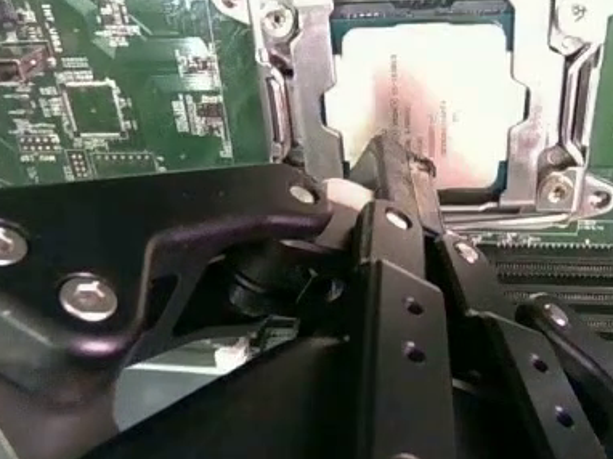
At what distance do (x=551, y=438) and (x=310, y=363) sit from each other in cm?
3.2

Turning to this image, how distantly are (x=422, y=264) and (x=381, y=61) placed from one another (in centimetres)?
6.2

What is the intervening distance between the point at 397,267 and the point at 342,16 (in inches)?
2.98

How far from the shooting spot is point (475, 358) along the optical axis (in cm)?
10.0

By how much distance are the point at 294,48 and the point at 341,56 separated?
0.01 m

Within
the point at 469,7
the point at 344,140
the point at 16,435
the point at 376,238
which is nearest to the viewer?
the point at 16,435

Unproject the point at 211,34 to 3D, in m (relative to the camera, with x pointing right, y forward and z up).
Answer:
(-0.025, 0.165, 0.051)

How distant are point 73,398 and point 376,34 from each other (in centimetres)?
11.0

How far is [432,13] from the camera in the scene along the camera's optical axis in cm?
14.6

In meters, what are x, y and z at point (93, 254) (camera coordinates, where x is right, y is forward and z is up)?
(-0.025, 0.078, -0.003)

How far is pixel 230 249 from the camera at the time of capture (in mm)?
104

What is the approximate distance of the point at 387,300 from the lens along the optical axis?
9.0 cm

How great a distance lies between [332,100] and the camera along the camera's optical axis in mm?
161

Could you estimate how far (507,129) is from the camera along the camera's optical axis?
15.7 centimetres

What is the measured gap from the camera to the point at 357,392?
0.242 feet

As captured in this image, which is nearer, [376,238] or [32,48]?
[376,238]

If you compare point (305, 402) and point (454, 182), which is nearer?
point (305, 402)

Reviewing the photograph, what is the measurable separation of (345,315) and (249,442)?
0.101 feet

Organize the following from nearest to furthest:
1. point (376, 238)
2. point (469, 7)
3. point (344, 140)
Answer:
point (376, 238) → point (469, 7) → point (344, 140)

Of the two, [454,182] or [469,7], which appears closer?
[469,7]

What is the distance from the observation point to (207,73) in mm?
171

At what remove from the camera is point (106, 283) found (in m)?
0.07

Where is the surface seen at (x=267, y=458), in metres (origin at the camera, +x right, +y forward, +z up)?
(-0.004, 0.068, -0.024)
